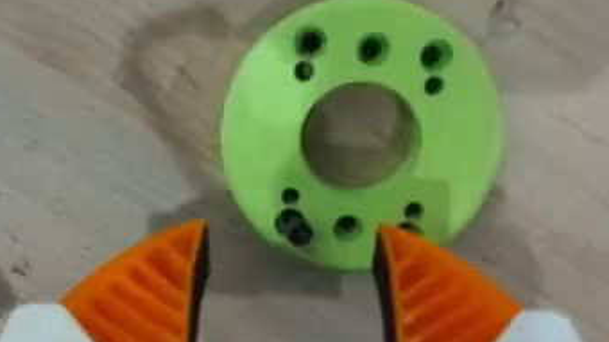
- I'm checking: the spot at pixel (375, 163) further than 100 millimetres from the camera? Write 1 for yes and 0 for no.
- 1
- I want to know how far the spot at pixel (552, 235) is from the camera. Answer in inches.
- About 9.1 inches.
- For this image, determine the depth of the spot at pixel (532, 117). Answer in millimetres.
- About 223 millimetres.
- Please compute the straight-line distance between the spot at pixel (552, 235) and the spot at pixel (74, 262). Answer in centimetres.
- About 17.0 centimetres.
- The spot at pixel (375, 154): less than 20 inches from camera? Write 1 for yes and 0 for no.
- 1
